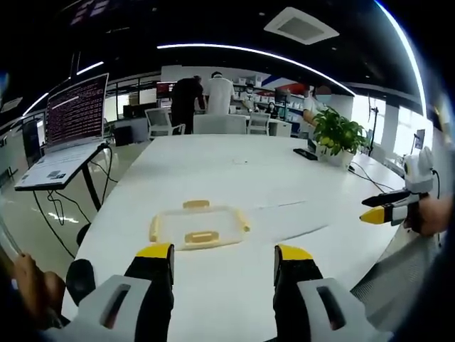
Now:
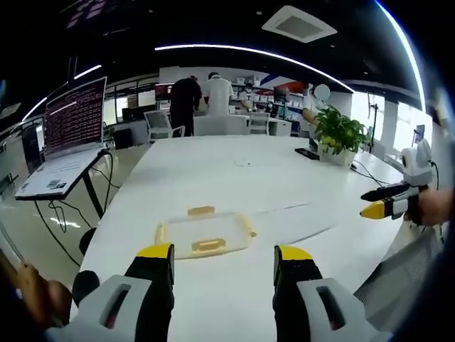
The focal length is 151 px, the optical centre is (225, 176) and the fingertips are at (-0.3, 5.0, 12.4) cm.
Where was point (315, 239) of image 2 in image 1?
[311, 236]
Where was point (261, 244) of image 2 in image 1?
[255, 239]
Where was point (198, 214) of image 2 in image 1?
[193, 207]
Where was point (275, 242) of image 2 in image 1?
[270, 238]
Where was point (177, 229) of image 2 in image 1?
[172, 221]
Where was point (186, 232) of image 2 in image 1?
[180, 224]
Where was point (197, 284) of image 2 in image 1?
[190, 276]
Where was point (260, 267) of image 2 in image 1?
[254, 261]
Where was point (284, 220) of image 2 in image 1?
[279, 216]
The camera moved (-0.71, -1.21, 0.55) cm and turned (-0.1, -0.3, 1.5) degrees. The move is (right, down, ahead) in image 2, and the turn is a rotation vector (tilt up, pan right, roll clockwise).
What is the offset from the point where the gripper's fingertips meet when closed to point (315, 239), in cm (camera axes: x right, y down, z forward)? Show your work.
Match in image 1: (311, 236)
Lens distortion: too large to triangulate
Depth by eye: about 27.4 cm
Right of the camera: about 20.3 cm
Down from the camera: about 14.0 cm
From the fingertips = (right, down, depth) - fingertips = (20.3, 14.0, 27.4) - (-0.3, 5.0, 12.4) = (20.6, 9.0, 15.0) cm
Would the fingertips close on that exact spot? no
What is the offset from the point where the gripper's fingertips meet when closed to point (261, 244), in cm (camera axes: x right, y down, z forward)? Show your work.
Match in image 1: (255, 239)
Lens distortion: small
Without the rotation = (255, 239) rotated by (0.1, 0.3, -1.5) degrees = (257, 238)
Disparity in y = 238 - 244 = -6 px, too small to triangulate
Depth by eye: about 27.4 cm
Right of the camera: about 7.2 cm
Down from the camera: about 13.6 cm
From the fingertips = (right, down, depth) - fingertips = (7.2, 13.6, 27.4) - (-0.3, 5.0, 12.4) = (7.5, 8.6, 15.0) cm
Would the fingertips close on that exact spot? no
